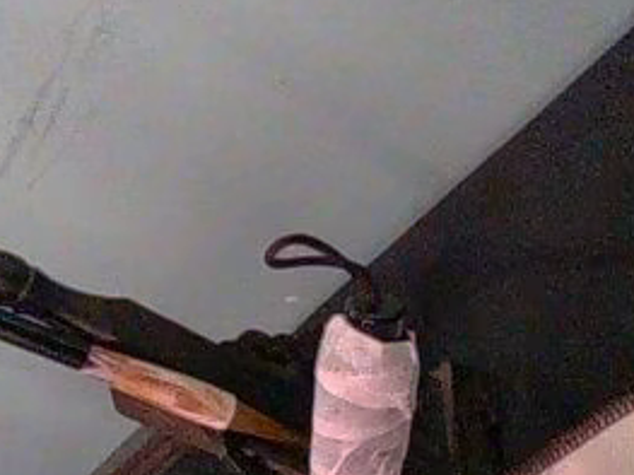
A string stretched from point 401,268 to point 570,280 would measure 11cm.
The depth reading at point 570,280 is 31cm.
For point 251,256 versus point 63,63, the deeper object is point 251,256.
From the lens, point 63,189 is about 42cm away.
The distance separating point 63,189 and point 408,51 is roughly 16cm.
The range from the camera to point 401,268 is 40cm.
